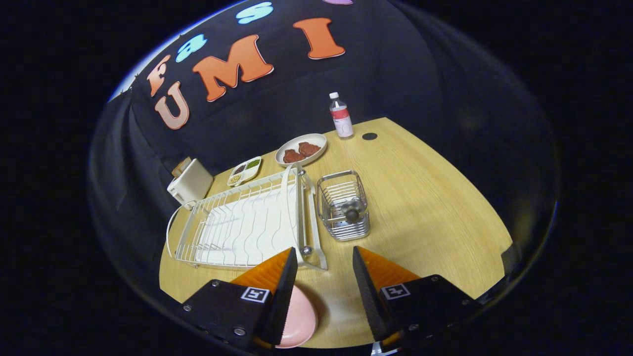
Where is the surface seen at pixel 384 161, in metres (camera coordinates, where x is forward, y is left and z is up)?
(0.402, -0.167, 0.069)

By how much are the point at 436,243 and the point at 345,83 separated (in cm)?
67.5

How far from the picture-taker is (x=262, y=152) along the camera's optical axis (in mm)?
753

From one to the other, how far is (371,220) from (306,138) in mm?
450

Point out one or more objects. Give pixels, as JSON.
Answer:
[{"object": "wire basket", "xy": [343, 207]}, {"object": "pink round plate", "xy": [299, 321]}]

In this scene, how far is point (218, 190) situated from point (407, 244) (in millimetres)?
663

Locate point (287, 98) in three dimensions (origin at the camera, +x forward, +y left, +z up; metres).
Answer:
(0.569, 0.142, 0.404)

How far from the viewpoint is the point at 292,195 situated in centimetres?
39.6

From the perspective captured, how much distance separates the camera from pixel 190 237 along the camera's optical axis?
391 millimetres

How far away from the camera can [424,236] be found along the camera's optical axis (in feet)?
0.748

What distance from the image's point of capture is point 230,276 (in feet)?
0.860

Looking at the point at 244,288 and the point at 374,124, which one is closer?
the point at 244,288

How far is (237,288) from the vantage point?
64 mm

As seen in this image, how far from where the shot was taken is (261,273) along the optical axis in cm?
9.5

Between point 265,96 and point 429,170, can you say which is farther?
point 265,96

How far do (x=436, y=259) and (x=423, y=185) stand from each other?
7.36 inches

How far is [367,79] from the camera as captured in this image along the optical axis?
20.22 inches

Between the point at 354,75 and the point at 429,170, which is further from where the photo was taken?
the point at 354,75
